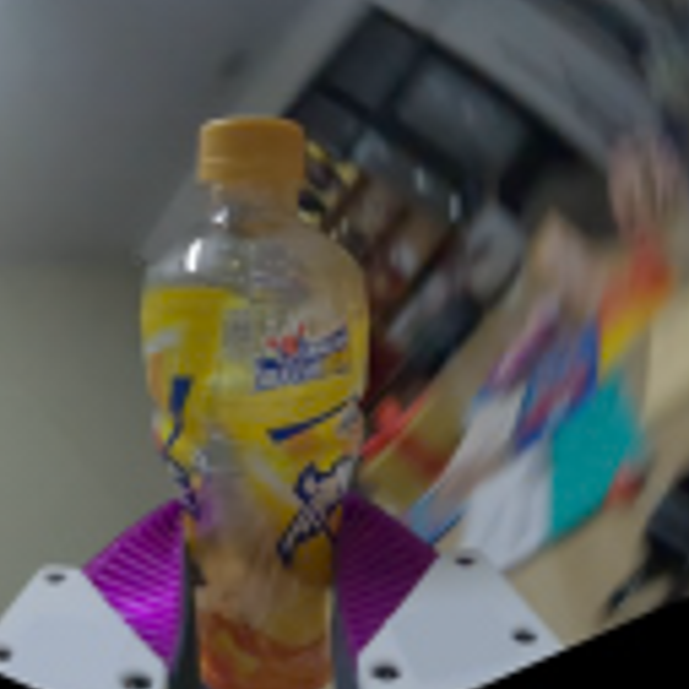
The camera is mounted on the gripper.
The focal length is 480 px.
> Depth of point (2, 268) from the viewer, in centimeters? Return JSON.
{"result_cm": 234.3}
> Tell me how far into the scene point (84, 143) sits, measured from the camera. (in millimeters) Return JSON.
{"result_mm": 2381}
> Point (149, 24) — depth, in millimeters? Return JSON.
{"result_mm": 2096}
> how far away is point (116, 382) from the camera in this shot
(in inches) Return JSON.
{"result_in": 95.2}
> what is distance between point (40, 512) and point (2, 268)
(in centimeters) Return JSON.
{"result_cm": 171.2}
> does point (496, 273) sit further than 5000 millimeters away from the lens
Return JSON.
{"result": false}
